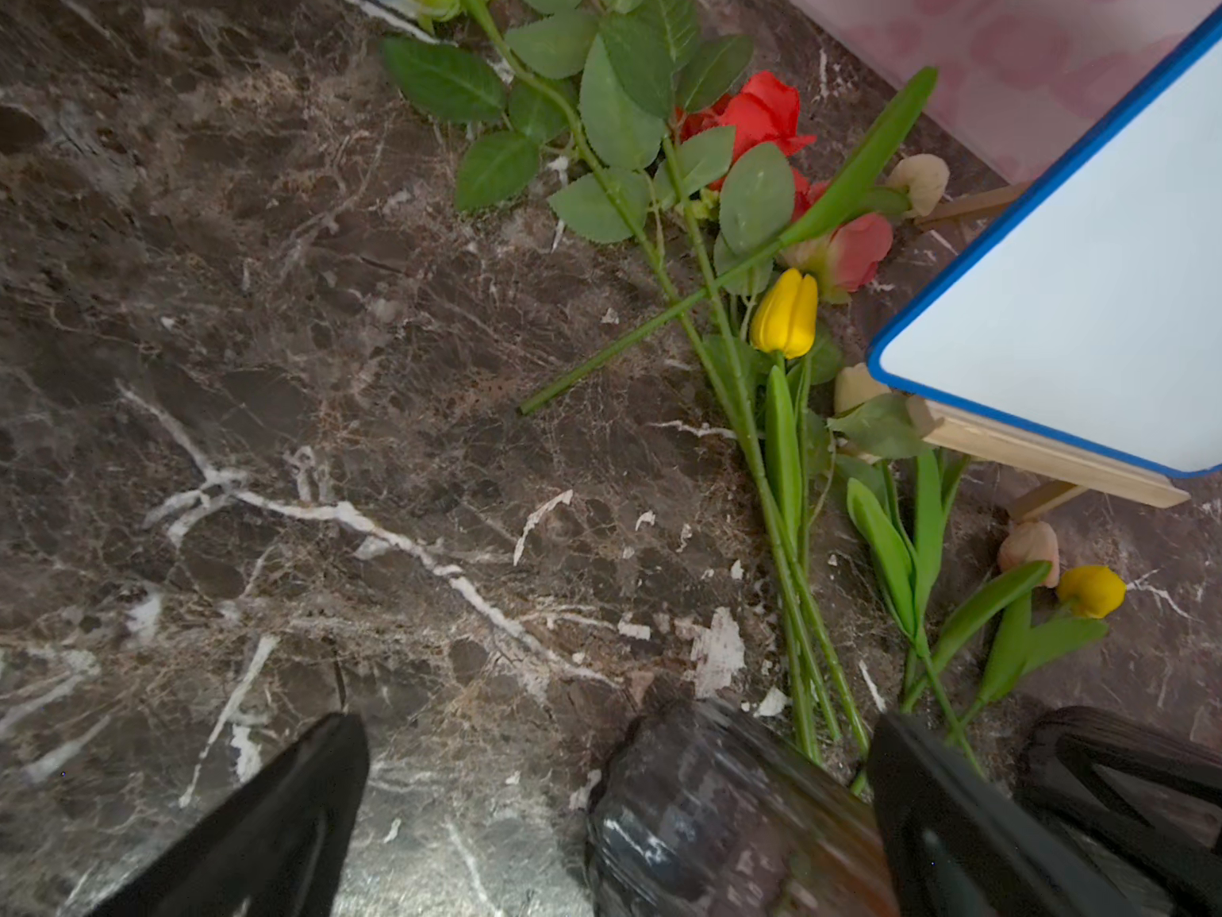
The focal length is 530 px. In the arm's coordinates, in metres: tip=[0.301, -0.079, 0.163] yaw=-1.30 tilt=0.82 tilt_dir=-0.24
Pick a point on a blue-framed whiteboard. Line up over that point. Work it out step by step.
Blue-framed whiteboard: at (1159, 319)
Going straight down, the gripper lands at: (452, 641)
Error right in the picture ≈ 0.257 m
Error up in the picture ≈ 0.125 m
Picture right, in the arm's axes = (cos(yaw), sin(yaw)) = (cos(-1.30), sin(-1.30)) = (0.267, -0.964)
Picture up, in the arm's axes = (-sin(yaw), cos(yaw)) = (0.964, 0.267)
Move = error right × picture right + error up × picture up = 0.257 × (0.267, -0.964) + 0.125 × (0.964, 0.267) = (0.189, -0.214) m
Goal = tip + move = (0.301, -0.079) + (0.189, -0.214) = (0.490, -0.293) m
Distance to move = √(0.189² + (-0.214)²) = 0.286 m
Already lined up (within 0.02 m)? 0.286 ≥ 0.02, so no
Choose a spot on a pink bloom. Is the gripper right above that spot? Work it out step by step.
Pink bloom: at (842, 256)
Going straight down, the gripper lands at: (452, 641)
Error right in the picture ≈ 0.204 m
Error up in the picture ≈ 0.198 m
Picture right, in the arm's axes = (cos(yaw), sin(yaw)) = (cos(-1.30), sin(-1.30)) = (0.267, -0.964)
Picture up, in the arm's axes = (-sin(yaw), cos(yaw)) = (0.964, 0.267)
Move = error right × picture right + error up × picture up = 0.204 × (0.267, -0.964) + 0.198 × (0.964, 0.267) = (0.245, -0.144) m
Goal = tip + move = (0.301, -0.079) + (0.245, -0.144) = (0.546, -0.223) m
Distance to move = √(0.245² + (-0.144)²) = 0.284 m
Lined up (within 0.02 m)? 0.284 ≥ 0.02, so no
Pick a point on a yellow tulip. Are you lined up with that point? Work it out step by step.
Yellow tulip: at (784, 323)
Going straight down, the gripper lands at: (452, 641)
Error right in the picture ≈ 0.155 m
Error up in the picture ≈ 0.149 m
Picture right, in the arm's axes = (cos(yaw), sin(yaw)) = (cos(-1.30), sin(-1.30)) = (0.267, -0.964)
Picture up, in the arm's axes = (-sin(yaw), cos(yaw)) = (0.964, 0.267)
Move = error right × picture right + error up × picture up = 0.155 × (0.267, -0.964) + 0.149 × (0.964, 0.267) = (0.185, -0.110) m
Goal = tip + move = (0.301, -0.079) + (0.185, -0.110) = (0.486, -0.189) m
Distance to move = √(0.185² + (-0.110)²) = 0.215 m
Lined up (within 0.02 m)? 0.215 ≥ 0.02, so no
